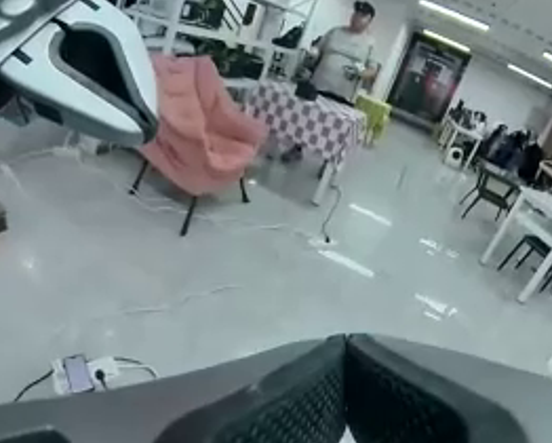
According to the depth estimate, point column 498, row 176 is four hundred forty-seven centimetres from the camera.
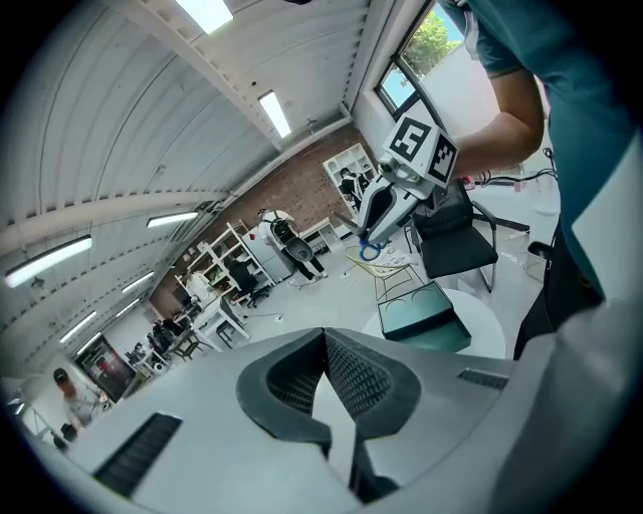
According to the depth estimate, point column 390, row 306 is eighty centimetres from the camera.
